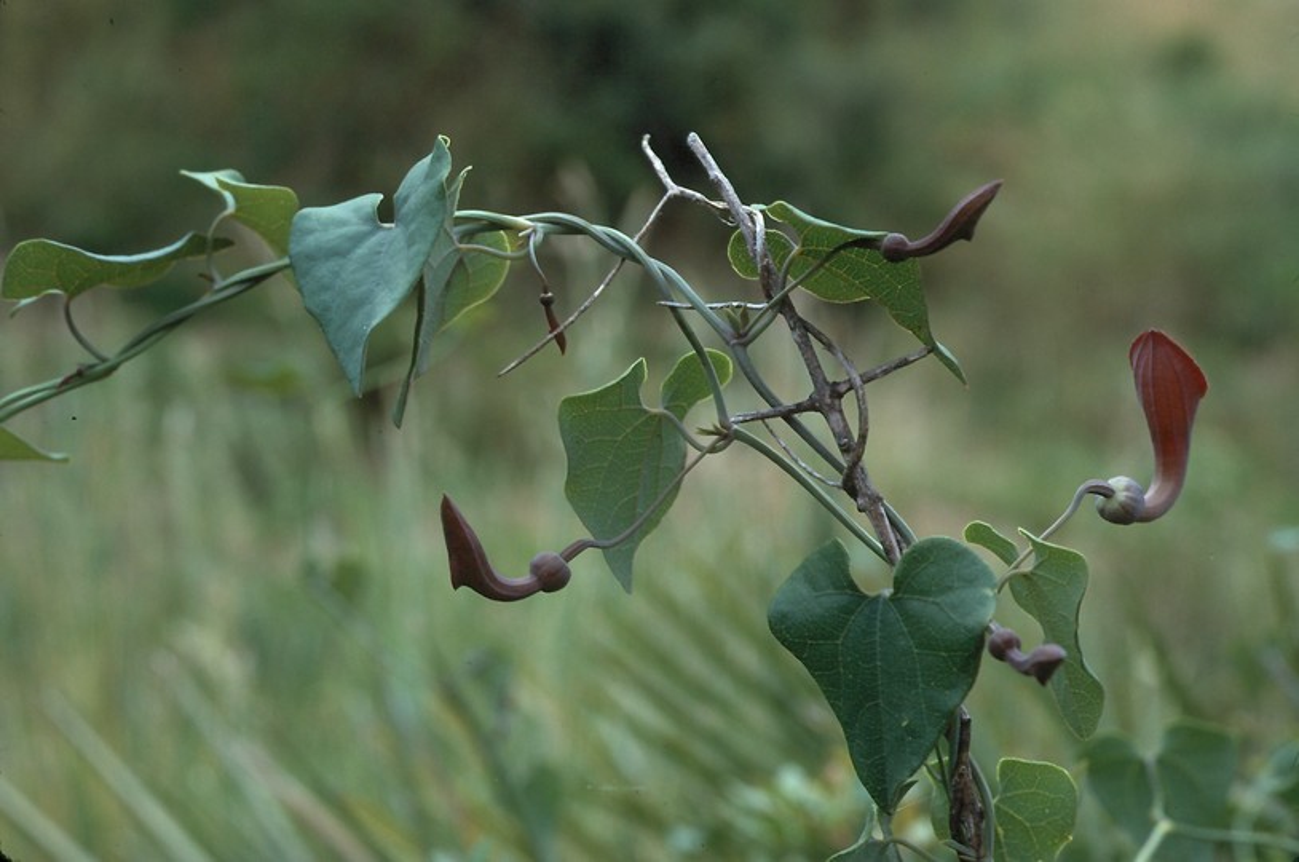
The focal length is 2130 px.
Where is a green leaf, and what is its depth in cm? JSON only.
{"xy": [889, 650], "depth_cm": 32.6}
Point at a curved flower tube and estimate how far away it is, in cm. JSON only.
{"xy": [1165, 425], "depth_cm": 34.5}
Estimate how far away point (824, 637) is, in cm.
33.4
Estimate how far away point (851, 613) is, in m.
0.332
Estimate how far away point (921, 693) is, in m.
0.322
